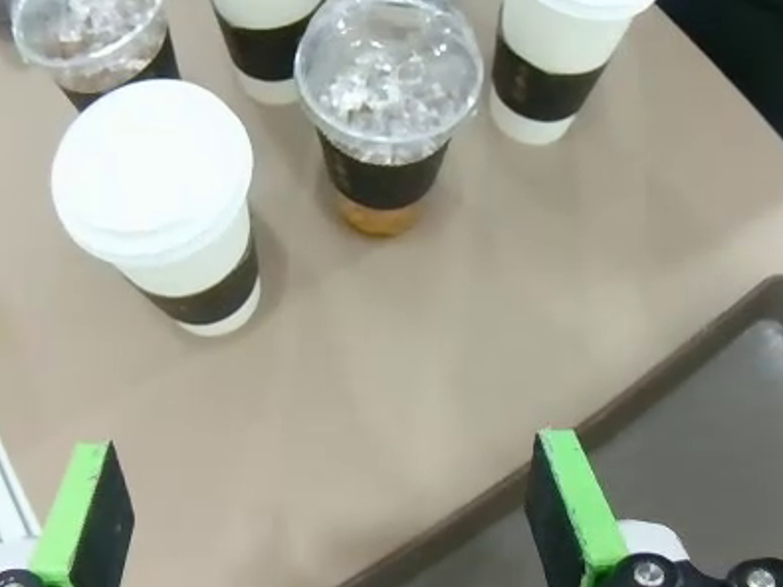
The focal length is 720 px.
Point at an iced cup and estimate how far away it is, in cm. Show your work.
Pixel: (389, 66)
Opposite edges: (318, 131), (483, 74)
Size in the image = √((483 − 318)² + (131 − 74)²) = 175 px
Physical size ≈ 8.2 cm
Depth = focal length × physical size ÷ size in the image = 720 × 8.2 ÷ 175 = 33.7 cm
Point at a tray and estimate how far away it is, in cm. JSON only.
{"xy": [736, 447], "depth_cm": 41.2}
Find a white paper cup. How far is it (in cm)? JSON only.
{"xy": [155, 163], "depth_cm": 28.9}
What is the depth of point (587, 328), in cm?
44.5
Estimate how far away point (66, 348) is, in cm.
41.8
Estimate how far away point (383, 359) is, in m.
0.429
